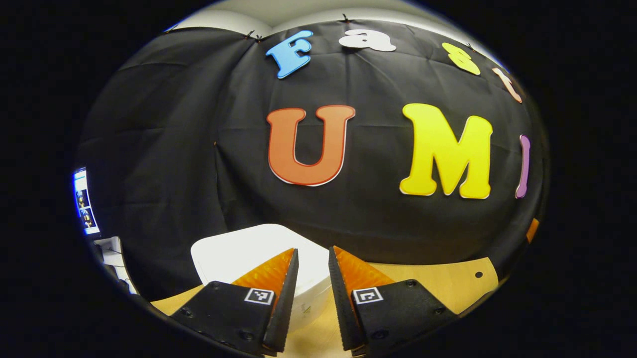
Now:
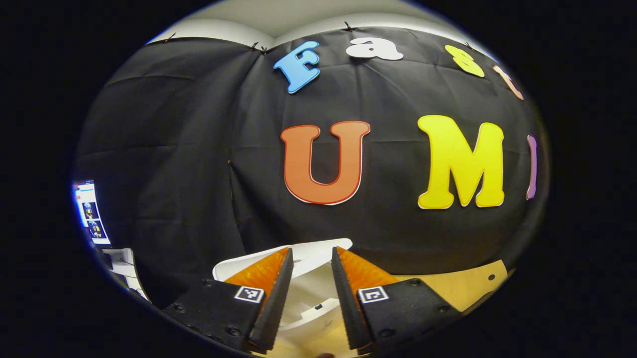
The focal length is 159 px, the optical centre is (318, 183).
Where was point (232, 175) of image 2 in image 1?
[217, 158]
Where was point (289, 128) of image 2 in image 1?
[276, 110]
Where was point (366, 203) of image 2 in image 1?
[347, 186]
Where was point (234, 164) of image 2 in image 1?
[220, 146]
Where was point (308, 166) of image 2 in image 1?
[292, 147]
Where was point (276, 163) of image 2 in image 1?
[261, 145]
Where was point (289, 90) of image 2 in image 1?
[279, 75]
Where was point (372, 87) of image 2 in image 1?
[361, 75]
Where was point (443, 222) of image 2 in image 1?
[425, 209]
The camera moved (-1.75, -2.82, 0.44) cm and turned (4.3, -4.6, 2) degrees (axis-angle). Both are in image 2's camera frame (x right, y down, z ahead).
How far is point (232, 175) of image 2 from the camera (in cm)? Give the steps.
Same point in image 1: (217, 158)
Lens distortion: too large to triangulate
Depth: about 64.2 cm
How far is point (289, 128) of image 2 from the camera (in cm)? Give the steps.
Same point in image 1: (276, 110)
Lens distortion: too large to triangulate
Depth: about 56.2 cm
